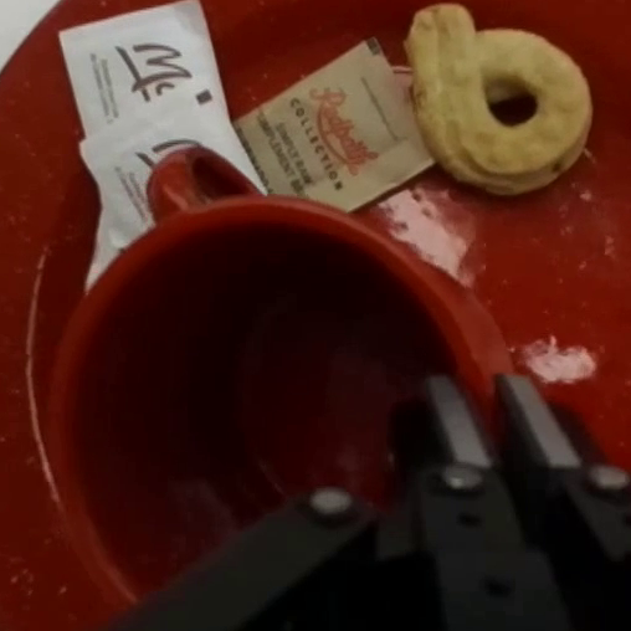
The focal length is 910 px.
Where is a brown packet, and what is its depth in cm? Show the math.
Pixel: (332, 139)
Edge pixels: (301, 81), (375, 199)
Size in the image = √((375 - 301)² + (199 - 81)²) = 139 px
Actual size ≈ 4.1 cm
Depth = focal length · actual size / size in the image = 910 · 4.1 / 139 = 26.8 cm
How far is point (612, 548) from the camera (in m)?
0.11
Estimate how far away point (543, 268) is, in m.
0.25
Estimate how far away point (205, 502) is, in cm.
24.1
